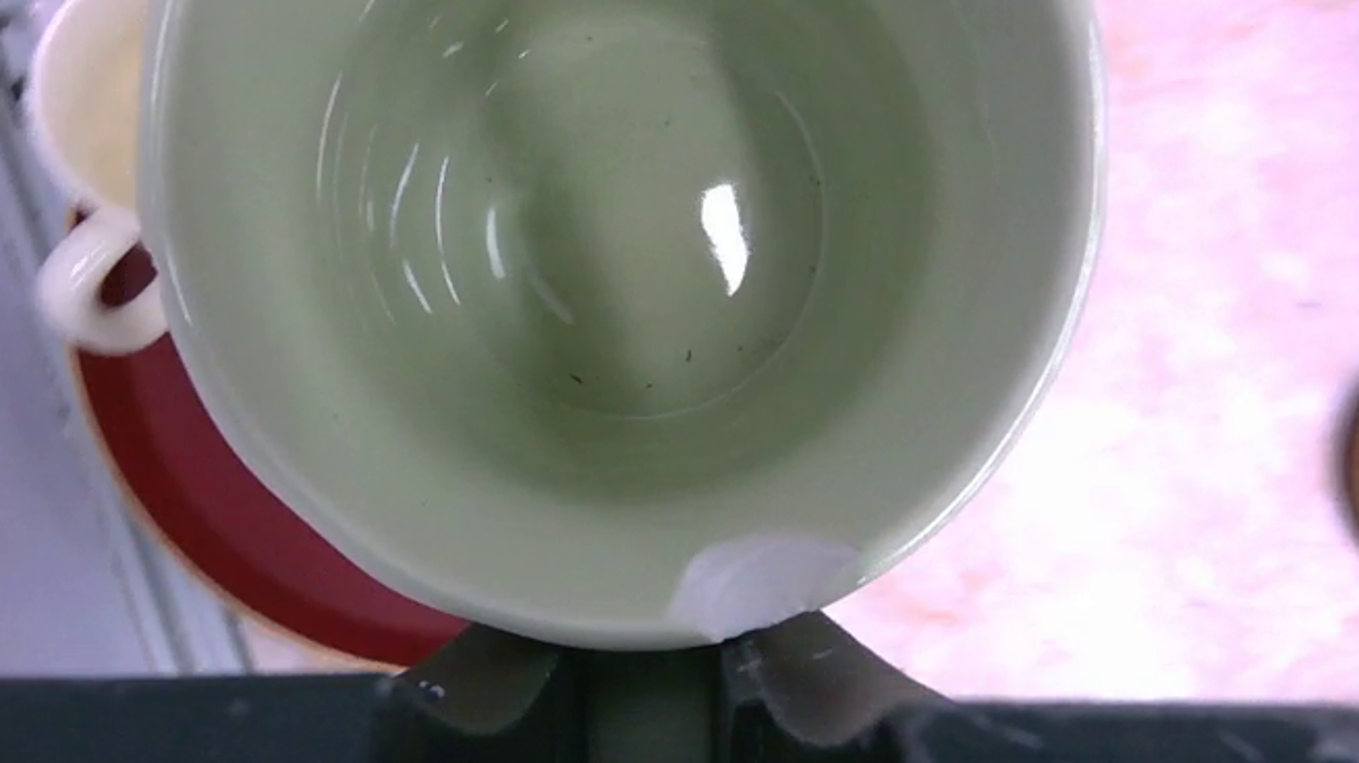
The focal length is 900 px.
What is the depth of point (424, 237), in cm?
13.3
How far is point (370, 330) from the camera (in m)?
0.12
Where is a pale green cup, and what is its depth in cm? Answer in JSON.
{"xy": [619, 179], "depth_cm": 14.7}
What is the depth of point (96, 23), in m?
0.28
